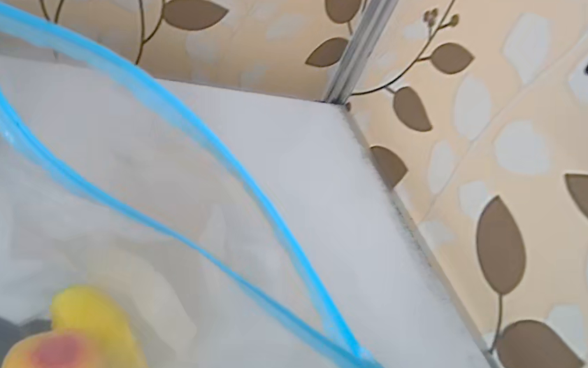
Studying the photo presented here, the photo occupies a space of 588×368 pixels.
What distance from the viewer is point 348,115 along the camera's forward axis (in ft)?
3.045

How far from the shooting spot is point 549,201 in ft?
1.961

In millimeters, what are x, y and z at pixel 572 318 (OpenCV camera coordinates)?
(303, 139, 571)

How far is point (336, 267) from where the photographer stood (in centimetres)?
62.2

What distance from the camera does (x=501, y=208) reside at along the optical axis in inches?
25.75

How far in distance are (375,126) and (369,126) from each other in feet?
0.058

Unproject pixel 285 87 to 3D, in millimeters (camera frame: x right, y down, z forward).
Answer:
(-22, -183, 948)

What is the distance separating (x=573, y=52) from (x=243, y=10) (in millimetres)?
485

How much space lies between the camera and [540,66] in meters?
0.616

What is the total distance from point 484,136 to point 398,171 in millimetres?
172

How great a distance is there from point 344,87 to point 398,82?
144mm

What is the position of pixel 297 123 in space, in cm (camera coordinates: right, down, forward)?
(0.2, -10.1, 82.5)

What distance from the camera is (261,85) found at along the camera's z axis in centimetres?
92.4

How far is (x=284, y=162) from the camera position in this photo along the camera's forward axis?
732 mm

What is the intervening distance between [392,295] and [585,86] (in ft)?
1.040

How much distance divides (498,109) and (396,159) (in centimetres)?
20.1

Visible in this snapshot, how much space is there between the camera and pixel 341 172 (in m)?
0.775

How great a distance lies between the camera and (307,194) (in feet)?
2.300
